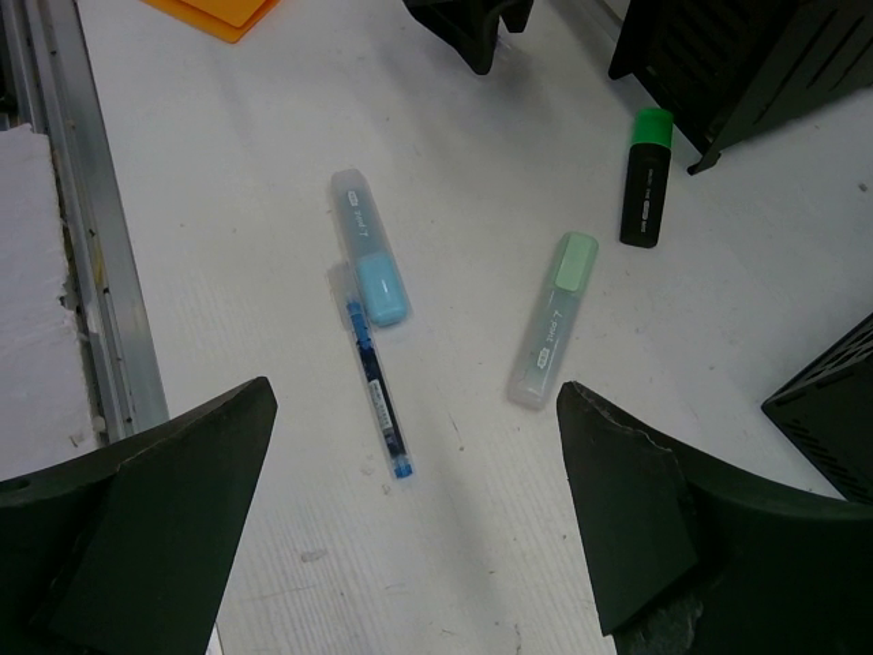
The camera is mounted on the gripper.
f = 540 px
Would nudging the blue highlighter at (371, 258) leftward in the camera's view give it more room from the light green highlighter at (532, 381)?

Yes.

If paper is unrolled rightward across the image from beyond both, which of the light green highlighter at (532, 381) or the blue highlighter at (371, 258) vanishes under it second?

The light green highlighter.

